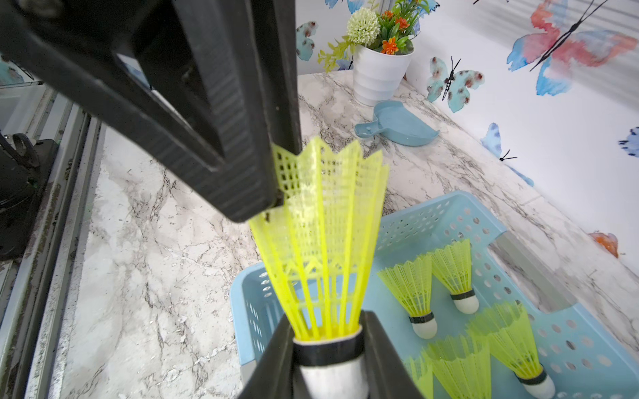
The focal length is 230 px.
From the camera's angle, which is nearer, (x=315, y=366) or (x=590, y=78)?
(x=315, y=366)

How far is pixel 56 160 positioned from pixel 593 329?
68.0cm

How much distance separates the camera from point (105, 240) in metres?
0.292

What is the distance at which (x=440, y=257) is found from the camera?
271 millimetres

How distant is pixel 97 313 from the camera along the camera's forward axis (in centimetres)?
24.5

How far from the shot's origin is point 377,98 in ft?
1.724

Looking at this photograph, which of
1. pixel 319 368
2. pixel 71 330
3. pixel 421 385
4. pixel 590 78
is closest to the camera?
pixel 319 368

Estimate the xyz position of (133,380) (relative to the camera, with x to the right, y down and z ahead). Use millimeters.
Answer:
(-173, 157, 216)

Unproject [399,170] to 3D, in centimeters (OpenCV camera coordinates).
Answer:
(14.9, -5.1, 42.2)

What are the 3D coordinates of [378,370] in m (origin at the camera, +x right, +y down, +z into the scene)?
(0.017, 0.046, 0.066)

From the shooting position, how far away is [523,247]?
0.812 feet

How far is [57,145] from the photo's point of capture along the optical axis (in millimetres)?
364

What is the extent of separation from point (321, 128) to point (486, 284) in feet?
1.198

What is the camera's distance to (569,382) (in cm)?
22.2

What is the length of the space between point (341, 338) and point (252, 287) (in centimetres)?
16.2

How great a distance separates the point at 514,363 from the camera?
0.229 meters

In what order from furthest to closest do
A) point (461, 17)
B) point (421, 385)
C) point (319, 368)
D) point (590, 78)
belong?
1. point (461, 17)
2. point (590, 78)
3. point (421, 385)
4. point (319, 368)

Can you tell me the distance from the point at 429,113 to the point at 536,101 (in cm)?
19.9

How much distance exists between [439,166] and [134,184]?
522 mm

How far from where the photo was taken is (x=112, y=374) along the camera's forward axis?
0.217m

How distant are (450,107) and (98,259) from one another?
70.0cm

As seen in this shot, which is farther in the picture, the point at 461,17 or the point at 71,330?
the point at 461,17

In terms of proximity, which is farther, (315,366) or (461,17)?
(461,17)
